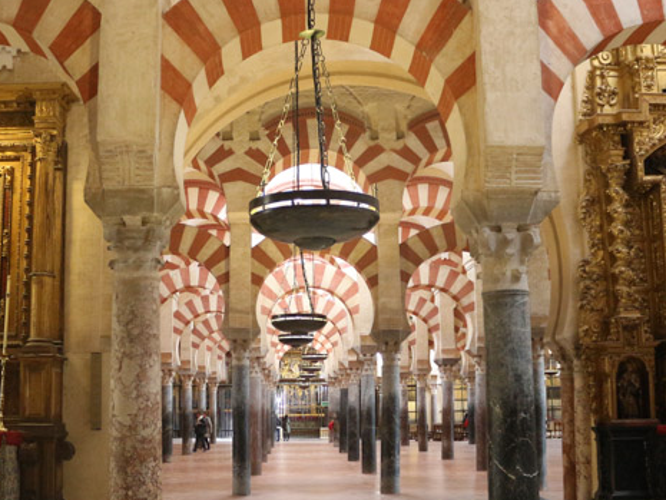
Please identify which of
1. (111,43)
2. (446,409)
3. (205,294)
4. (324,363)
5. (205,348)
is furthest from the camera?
(324,363)

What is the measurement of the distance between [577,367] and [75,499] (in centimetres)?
444

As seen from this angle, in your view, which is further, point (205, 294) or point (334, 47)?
point (205, 294)

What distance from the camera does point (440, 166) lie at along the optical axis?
13.8m

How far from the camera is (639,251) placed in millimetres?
7823

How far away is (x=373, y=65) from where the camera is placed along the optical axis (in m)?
9.56

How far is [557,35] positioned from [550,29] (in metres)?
0.06

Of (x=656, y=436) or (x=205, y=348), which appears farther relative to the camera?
(x=205, y=348)

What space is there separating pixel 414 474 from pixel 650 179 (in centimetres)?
699

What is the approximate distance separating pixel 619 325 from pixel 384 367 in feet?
16.1

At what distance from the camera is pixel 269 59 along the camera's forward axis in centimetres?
937

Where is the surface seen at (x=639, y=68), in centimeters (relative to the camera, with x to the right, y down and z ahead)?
(264, -157, 792)

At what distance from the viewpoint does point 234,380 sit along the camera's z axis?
40.1 feet

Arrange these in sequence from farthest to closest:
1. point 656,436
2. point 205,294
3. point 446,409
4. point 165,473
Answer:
point 205,294
point 446,409
point 165,473
point 656,436

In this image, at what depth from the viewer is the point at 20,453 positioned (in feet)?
21.6

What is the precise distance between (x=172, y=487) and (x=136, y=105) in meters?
7.90

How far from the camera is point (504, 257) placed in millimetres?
4712

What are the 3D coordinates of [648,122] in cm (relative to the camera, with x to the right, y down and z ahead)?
(269, -109, 785)

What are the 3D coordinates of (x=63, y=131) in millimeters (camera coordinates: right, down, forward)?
(-2279, -1006, 7429)

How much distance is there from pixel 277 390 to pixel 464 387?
34.0 ft

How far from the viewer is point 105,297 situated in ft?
24.1

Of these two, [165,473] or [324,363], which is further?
[324,363]

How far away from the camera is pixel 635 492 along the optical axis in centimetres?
740
